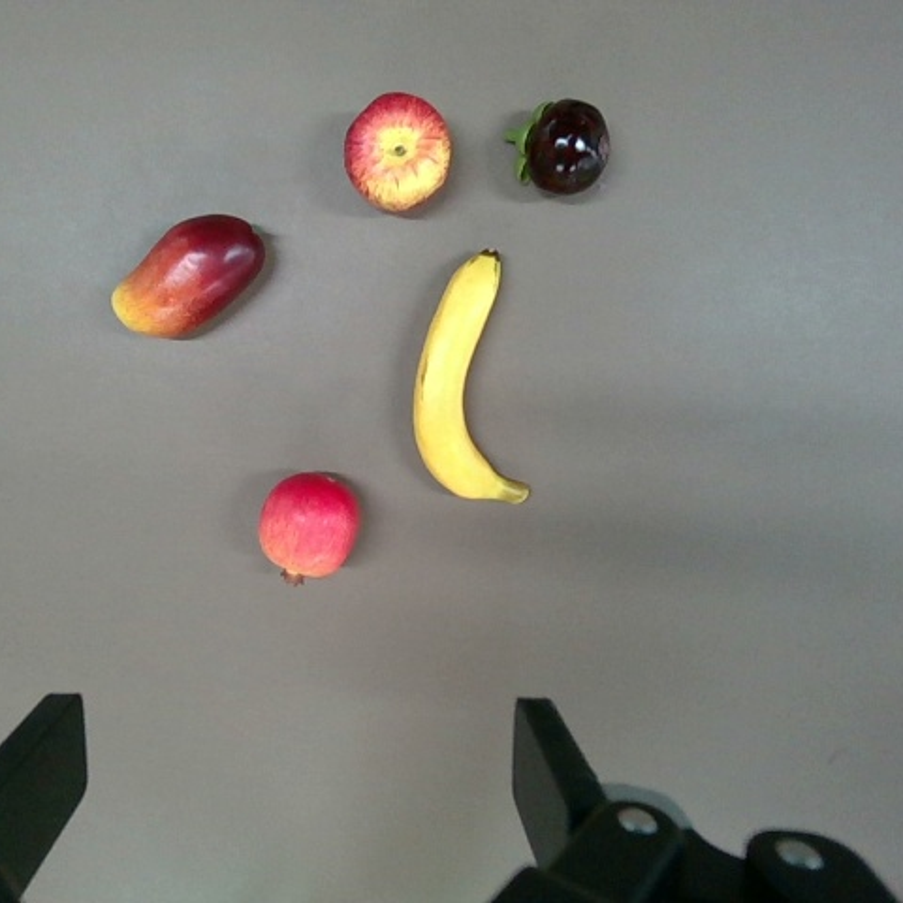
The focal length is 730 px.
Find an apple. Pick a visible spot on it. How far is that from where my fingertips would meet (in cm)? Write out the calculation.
Where the fingertips would meet: at (298, 735), depth ≈ 16.4 cm
Apple: at (399, 142), depth ≈ 48.1 cm
Ahead = object depth - fingertip depth = 48.1 - 16.4 = 31.7 cm
Right of the fingertips ≈ 4.7 cm
Down from the fingertips ≈ -27.3 cm
Total distance = √(ahead² + right² + down²) = √(31.7² + 4.7² + (-27.3)²) = 42.1 cm
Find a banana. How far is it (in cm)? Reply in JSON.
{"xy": [454, 459], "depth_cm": 54.9}
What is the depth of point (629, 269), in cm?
54.3
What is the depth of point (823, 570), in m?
0.576
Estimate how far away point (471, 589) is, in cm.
60.3
